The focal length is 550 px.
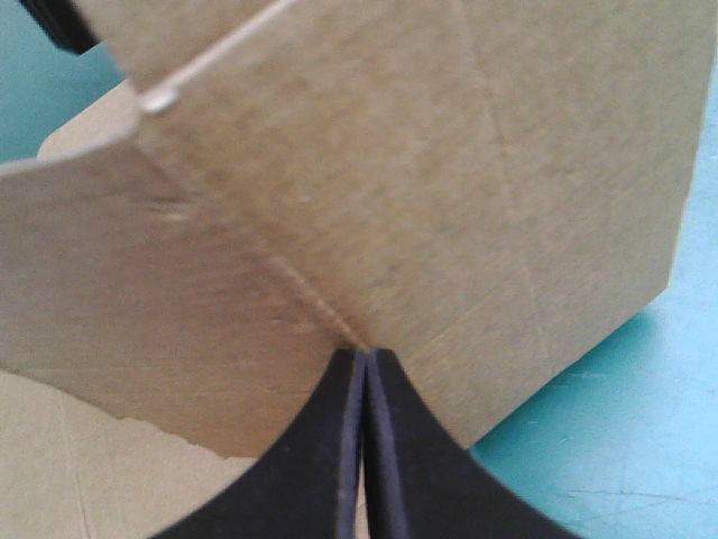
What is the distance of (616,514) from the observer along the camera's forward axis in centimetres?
19.5

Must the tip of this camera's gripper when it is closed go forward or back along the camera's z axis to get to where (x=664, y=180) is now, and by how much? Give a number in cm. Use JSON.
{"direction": "forward", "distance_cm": 2.7}

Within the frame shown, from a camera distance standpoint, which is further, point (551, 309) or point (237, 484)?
point (551, 309)

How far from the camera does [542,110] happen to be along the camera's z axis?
0.105 meters

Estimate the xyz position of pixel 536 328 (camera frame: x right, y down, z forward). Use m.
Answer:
(0.055, 0.026, 0.170)

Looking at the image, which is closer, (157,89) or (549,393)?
(157,89)

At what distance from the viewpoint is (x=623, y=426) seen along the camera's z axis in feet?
0.679

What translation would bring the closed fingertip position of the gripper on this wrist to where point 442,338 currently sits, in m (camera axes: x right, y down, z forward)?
(0.020, -0.008, 0.019)

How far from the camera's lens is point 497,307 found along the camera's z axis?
14.7 centimetres

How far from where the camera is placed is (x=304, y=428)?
86mm

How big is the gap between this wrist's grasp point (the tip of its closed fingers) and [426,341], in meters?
0.024

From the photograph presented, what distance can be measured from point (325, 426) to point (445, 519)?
2.8cm

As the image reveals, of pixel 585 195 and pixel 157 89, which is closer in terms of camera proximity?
pixel 157 89

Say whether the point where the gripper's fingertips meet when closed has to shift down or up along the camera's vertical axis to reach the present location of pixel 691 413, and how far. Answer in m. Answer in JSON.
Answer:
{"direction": "down", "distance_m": 0.029}

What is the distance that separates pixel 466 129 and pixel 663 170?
0.255 ft

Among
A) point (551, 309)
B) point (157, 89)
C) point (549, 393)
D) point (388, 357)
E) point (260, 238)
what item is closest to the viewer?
point (157, 89)

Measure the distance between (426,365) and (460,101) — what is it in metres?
0.078

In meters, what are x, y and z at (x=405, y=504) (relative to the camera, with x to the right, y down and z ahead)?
(0.006, 0.031, 0.066)

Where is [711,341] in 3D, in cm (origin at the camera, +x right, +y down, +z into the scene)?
(13.3, 3.7, 21.0)

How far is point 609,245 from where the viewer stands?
159mm

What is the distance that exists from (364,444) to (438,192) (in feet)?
0.160

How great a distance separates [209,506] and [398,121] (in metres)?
0.060

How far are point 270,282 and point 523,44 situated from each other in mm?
59

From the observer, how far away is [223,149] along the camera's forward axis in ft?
0.252

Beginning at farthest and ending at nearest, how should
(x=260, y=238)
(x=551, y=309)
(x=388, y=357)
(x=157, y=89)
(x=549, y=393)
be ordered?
(x=549, y=393)
(x=551, y=309)
(x=388, y=357)
(x=260, y=238)
(x=157, y=89)

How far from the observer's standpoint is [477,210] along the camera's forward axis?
0.114 m

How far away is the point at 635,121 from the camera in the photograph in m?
0.124
